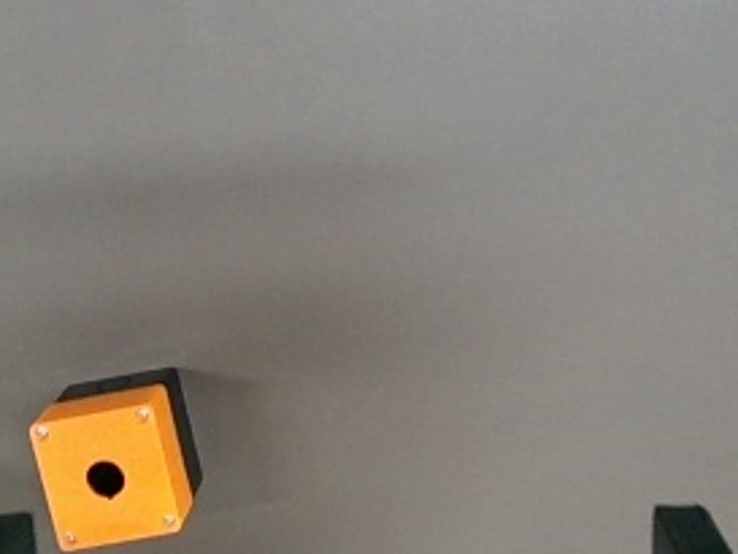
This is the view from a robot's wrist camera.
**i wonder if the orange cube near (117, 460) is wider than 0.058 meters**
yes

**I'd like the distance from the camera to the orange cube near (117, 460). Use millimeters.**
586 millimeters

